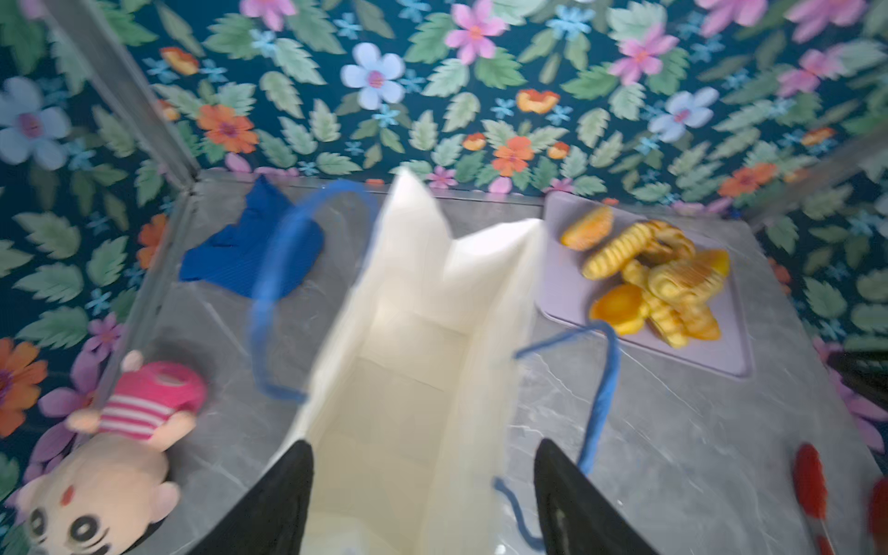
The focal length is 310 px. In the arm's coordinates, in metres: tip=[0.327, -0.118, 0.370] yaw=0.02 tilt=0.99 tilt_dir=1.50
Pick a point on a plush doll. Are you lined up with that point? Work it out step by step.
Plush doll: at (90, 507)
Spot straight below the gripper: (386, 469)
Offset right in the picture ≈ -0.270 m
Offset up in the picture ≈ -0.026 m
Picture right, in the arm's axes = (cos(yaw), sin(yaw)) = (cos(0.02), sin(0.02)) = (1.000, 0.020)
Picture up, in the arm's axes = (-sin(yaw), cos(yaw)) = (-0.020, 1.000)
Move = offset right × picture right + offset up × picture up = -0.270 × (1.000, 0.020) + (-0.026) × (-0.020, 1.000) = (-0.269, -0.031) m
New position = tip + move = (0.327, -0.118) + (-0.269, -0.031) = (0.058, -0.149) m
Length of the move = √((-0.269)² + (-0.031)²) = 0.271 m
Lined up (within 0.02 m)? 0.271 ≥ 0.02, so no
